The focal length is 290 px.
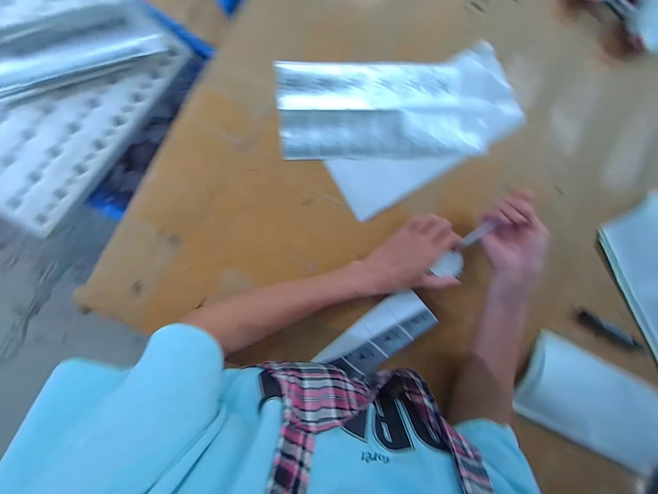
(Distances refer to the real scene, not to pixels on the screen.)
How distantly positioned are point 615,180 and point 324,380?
0.648 meters

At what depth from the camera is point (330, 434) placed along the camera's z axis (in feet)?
0.774

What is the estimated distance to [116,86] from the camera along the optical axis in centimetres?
66.5

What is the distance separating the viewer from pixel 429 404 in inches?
11.26

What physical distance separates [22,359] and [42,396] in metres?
1.289

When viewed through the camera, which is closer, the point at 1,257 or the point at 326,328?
the point at 326,328

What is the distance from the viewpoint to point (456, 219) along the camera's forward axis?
1.448 feet

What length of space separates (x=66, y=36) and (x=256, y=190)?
0.659 m

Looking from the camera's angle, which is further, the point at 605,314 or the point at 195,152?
the point at 605,314

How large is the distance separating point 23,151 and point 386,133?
800 mm

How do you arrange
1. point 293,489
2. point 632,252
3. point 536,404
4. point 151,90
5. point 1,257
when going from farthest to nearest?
point 1,257 > point 151,90 > point 632,252 > point 536,404 > point 293,489

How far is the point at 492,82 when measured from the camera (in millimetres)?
413

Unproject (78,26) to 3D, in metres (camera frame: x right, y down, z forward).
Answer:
(-0.542, -0.477, 0.629)

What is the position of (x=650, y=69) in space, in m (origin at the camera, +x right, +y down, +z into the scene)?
(0.514, -0.283, 0.460)

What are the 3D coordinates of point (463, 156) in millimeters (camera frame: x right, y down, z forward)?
(194, -131, 418)

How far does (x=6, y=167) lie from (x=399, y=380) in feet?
3.010

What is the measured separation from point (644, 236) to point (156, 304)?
78.8cm

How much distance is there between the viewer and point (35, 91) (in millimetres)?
647

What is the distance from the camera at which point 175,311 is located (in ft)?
1.214

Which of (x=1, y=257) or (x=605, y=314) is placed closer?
(x=605, y=314)

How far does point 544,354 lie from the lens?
0.451 meters

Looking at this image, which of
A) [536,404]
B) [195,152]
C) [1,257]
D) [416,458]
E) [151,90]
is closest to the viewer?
[416,458]

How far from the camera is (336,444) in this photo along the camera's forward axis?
23.6 centimetres
